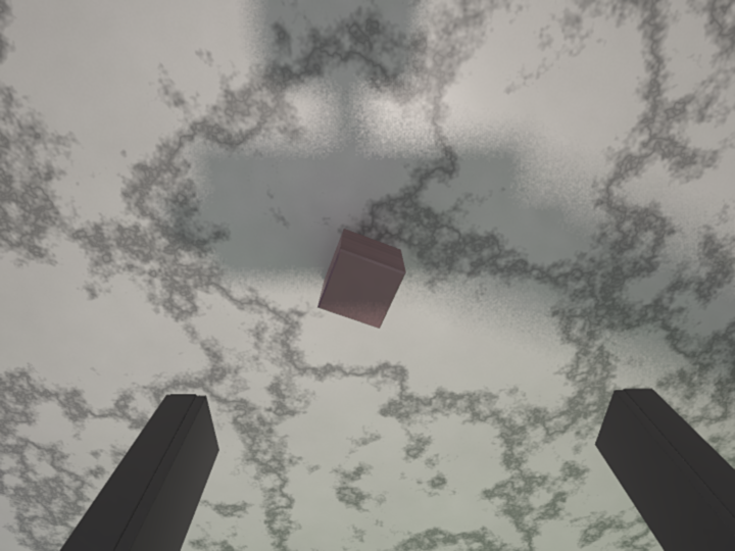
end effector approach offset of the cube seen at (361, 279):
0.07 m
alignment offset from the gripper axis to the surface at (625, 190):
right by 0.10 m, up by 0.03 m
the cube seen at (361, 279) side relative to gripper (left/right):
left
the surface at (625, 190) offset from the fingertips along pointing direction:
0.10 m
